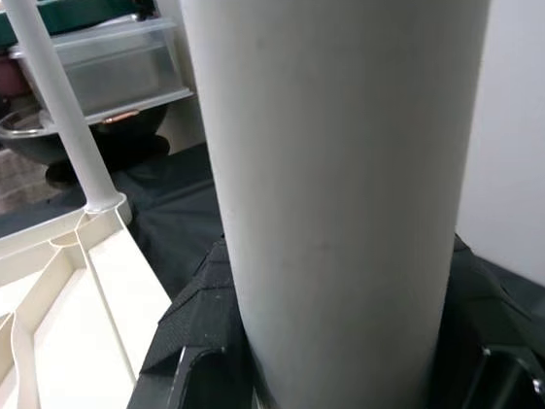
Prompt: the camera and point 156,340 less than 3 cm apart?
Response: no

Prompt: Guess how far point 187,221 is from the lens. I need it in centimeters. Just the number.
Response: 50

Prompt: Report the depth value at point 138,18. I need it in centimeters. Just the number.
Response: 73

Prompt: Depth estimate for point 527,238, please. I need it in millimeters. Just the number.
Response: 337

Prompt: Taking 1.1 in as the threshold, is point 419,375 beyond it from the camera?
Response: yes

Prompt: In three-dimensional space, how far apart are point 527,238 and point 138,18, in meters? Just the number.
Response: 0.72

